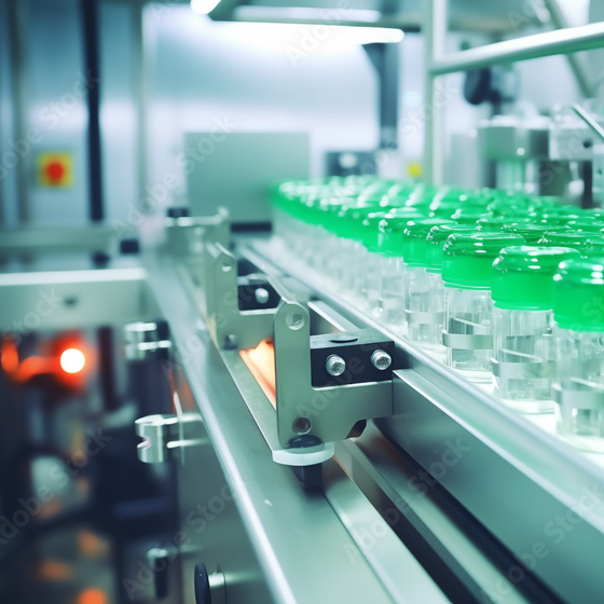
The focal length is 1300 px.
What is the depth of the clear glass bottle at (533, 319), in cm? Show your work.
Endpoints: (538, 245), (510, 406)
Real size ≈ 4.8 cm
Size in pixels = sqrt((538 - 510)^2 + (406 - 245)^2) = 163 px
Depth = focal length * real size / size in pixels = 1300 * 4.8 / 163 = 38.3 cm
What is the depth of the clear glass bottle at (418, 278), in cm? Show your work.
Endpoints: (429, 218), (414, 342)
Real size ≈ 4.5 cm
Size in pixels = sqrt((429 - 414)^2 + (342 - 218)^2) = 125 px
Depth = focal length * real size / size in pixels = 1300 * 4.5 / 125 = 46.8 cm
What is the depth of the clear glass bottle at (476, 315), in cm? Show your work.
Endpoints: (501, 231), (465, 376)
Real size ≈ 4.8 cm
Size in pixels = sqrt((501 - 465)^2 + (376 - 231)^2) = 149 px
Depth = focal length * real size / size in pixels = 1300 * 4.8 / 149 = 41.9 cm
